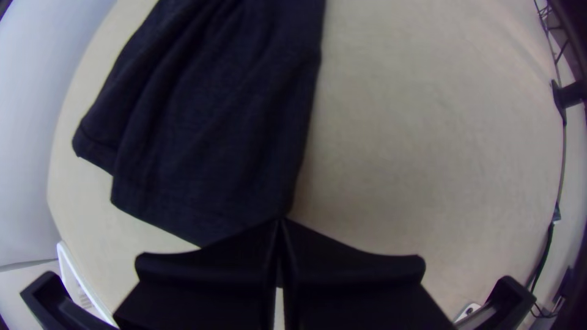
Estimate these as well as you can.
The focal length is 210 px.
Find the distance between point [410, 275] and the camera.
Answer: ~37mm.
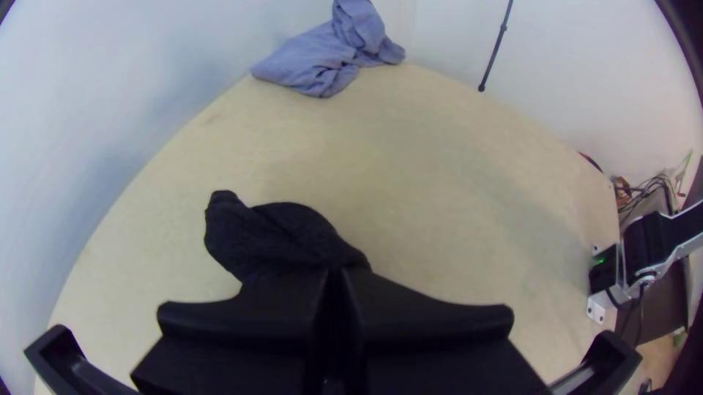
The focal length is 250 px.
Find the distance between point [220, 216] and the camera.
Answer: ~134mm.
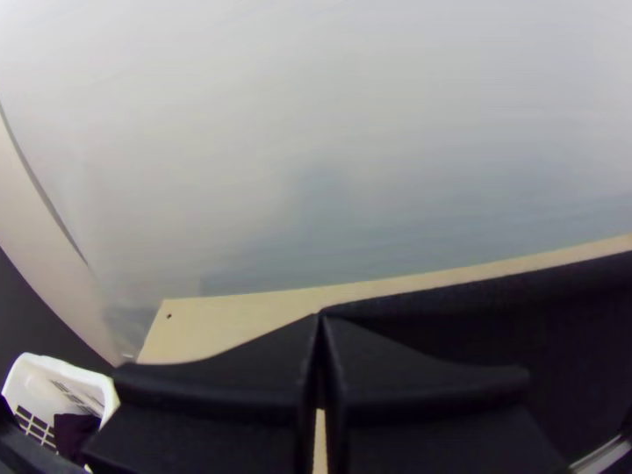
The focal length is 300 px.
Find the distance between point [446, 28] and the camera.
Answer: ~234mm.
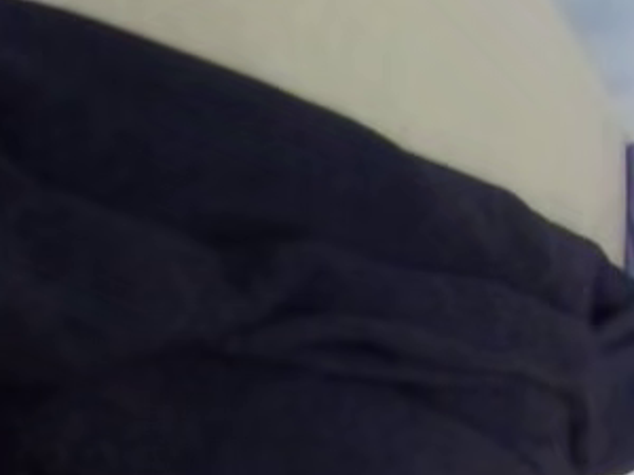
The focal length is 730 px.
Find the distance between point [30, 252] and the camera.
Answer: ~131mm.
